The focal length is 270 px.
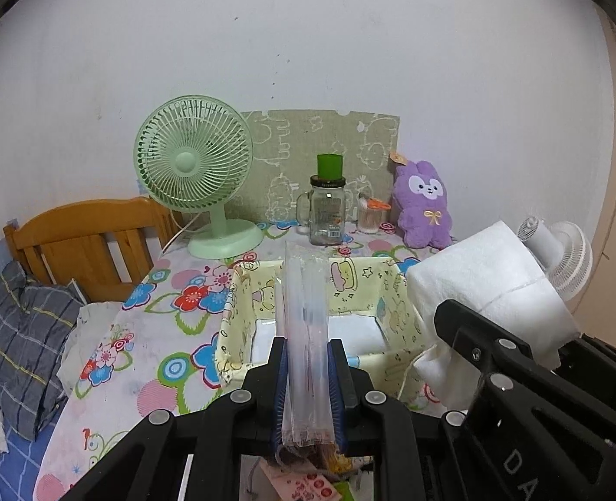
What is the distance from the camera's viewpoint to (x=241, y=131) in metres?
0.393

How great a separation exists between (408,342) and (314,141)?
0.497 meters

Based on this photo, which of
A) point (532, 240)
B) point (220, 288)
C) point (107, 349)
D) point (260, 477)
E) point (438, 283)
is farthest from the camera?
point (532, 240)

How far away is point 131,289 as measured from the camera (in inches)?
28.57

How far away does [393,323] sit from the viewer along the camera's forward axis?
295mm

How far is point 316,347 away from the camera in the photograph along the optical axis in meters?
0.114

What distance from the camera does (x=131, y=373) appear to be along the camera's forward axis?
264 mm

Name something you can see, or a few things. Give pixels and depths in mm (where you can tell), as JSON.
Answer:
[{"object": "clear plastic packet", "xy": [305, 320]}, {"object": "wooden bed", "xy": [80, 237], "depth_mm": 626}, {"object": "yellow fabric basket", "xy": [237, 312], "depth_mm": 260}, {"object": "green lid", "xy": [329, 167], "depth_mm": 497}, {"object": "purple plush rabbit", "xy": [425, 207], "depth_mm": 541}, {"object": "green fan", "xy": [193, 164], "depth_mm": 383}]

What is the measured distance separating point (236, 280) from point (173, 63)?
57.8cm

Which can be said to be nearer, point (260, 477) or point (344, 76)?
point (260, 477)

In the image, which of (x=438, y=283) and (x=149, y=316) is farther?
(x=149, y=316)

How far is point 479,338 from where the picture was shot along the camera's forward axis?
80mm

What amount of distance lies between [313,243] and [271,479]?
459 mm

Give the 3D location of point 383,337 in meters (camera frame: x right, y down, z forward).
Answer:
(0.098, 0.111, 0.323)

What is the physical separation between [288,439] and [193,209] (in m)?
0.436

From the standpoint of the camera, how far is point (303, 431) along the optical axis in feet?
0.337

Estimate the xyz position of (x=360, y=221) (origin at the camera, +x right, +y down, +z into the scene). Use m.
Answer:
(0.124, -0.068, 0.620)

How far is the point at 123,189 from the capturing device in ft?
1.981
